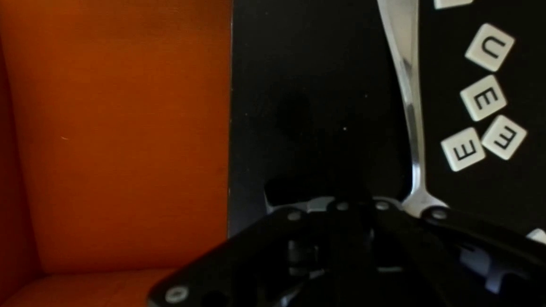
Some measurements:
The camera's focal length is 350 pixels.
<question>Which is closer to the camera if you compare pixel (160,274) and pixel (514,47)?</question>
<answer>pixel (514,47)</answer>
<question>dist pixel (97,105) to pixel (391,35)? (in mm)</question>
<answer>555</answer>
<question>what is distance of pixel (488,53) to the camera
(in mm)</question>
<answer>180</answer>
